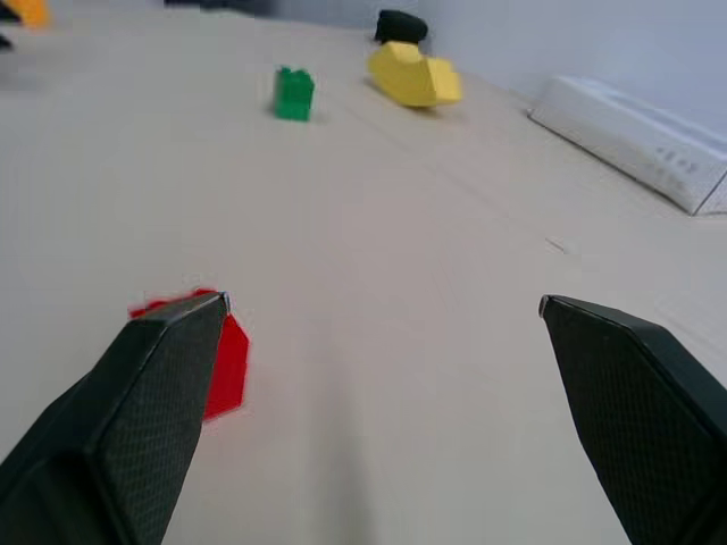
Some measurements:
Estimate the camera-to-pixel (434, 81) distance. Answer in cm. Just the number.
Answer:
50.8
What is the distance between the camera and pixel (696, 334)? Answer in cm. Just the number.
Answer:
29.0
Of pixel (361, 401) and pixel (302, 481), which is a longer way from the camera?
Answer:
pixel (361, 401)
